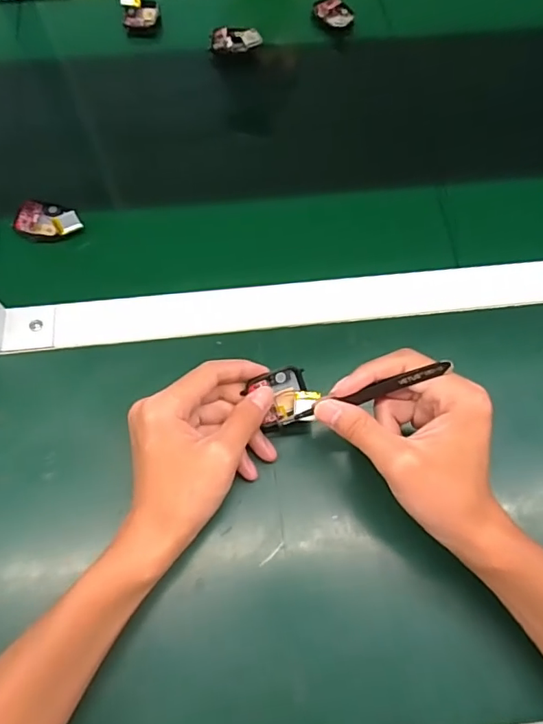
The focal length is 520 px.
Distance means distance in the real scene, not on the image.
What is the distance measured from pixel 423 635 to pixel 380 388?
0.575ft

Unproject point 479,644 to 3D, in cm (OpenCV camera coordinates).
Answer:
(14.0, 19.0, 35.0)

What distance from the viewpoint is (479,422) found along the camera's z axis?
0.31 metres

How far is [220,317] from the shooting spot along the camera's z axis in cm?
44.0

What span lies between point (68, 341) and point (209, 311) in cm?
11.8

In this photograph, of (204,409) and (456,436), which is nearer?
(456,436)

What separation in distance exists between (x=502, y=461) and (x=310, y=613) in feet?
0.60

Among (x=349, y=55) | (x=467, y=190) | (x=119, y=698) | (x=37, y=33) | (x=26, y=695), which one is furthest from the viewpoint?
(x=467, y=190)

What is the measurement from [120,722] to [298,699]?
0.11 m

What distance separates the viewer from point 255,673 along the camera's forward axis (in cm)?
34.5

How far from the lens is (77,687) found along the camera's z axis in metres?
0.31

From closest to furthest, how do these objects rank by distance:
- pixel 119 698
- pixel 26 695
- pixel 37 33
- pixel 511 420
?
pixel 26 695, pixel 119 698, pixel 511 420, pixel 37 33

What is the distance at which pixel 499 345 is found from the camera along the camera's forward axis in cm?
42.6

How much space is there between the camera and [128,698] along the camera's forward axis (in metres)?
0.34

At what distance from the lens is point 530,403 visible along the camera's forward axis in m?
0.41

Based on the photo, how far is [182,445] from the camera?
32.3 centimetres

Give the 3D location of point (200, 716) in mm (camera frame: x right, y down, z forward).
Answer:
(-46, 229, 337)

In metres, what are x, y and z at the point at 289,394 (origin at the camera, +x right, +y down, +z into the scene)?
(0.013, 0.024, 0.380)

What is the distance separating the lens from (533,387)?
0.41 m

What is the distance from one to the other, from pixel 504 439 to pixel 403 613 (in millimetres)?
152

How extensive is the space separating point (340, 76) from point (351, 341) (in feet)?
3.27

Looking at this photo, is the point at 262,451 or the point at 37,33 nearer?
the point at 262,451
